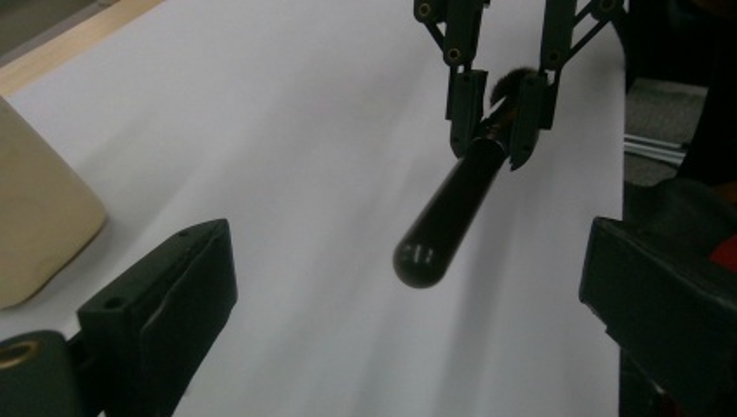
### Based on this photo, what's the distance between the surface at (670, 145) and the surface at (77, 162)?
140.4 cm

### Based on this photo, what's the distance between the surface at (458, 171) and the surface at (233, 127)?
21.4 cm

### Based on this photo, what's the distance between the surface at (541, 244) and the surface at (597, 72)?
20.3 cm

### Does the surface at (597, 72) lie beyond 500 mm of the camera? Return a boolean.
false

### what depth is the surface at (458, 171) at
14.6 cm

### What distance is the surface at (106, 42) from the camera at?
38.7 cm

